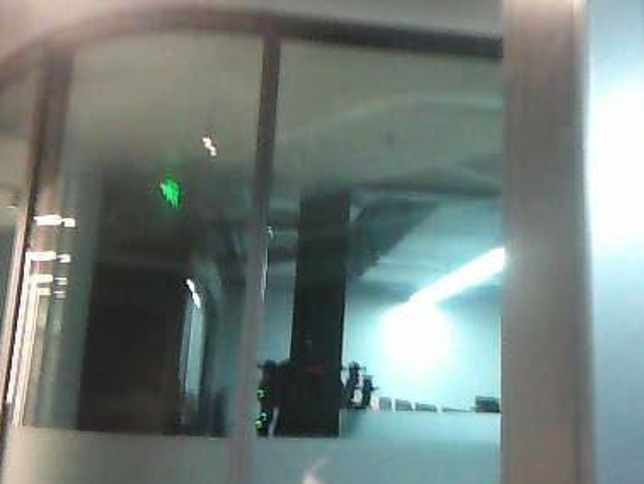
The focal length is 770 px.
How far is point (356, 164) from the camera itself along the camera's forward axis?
254.9 centimetres

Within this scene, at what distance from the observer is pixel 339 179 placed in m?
2.543

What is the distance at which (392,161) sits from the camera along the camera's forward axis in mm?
2550

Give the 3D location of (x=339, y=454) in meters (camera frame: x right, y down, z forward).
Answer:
(0.060, 0.684, 2.522)

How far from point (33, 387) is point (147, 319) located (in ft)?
1.454

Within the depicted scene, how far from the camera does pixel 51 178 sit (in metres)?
2.792

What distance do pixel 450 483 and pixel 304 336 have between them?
2.216 ft

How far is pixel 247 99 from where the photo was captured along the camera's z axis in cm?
261.0

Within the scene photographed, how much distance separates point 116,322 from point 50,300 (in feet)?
0.842

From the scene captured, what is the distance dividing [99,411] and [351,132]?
1220mm

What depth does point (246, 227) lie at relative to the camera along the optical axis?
2.554 m

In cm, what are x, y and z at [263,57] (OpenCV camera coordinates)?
(-19.6, -62.4, 263.0)

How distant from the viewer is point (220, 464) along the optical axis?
249.7cm

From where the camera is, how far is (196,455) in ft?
8.245

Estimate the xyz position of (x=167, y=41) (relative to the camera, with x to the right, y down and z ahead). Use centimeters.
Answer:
(-52.4, -68.7, 271.6)

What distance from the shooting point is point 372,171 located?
8.350 feet

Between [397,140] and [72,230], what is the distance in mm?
1143

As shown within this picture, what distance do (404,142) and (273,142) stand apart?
0.434 meters
